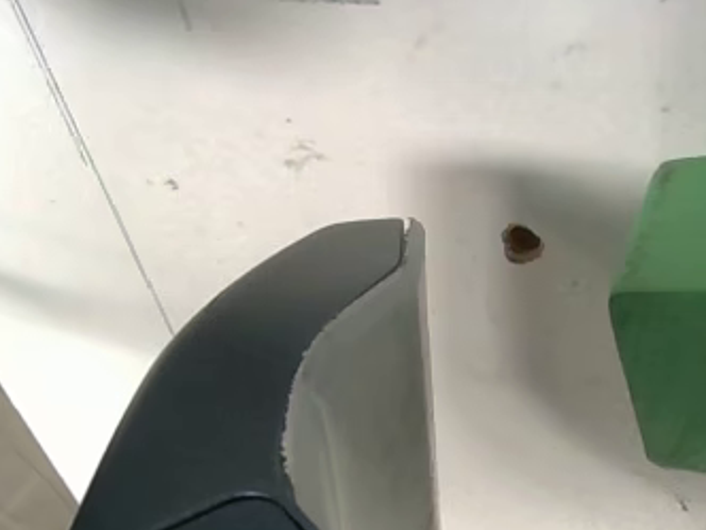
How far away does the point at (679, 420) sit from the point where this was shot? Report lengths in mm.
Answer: 136
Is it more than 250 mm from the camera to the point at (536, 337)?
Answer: no
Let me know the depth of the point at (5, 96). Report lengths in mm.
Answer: 231
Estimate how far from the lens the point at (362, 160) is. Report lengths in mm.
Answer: 187
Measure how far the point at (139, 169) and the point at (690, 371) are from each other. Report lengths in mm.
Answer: 151
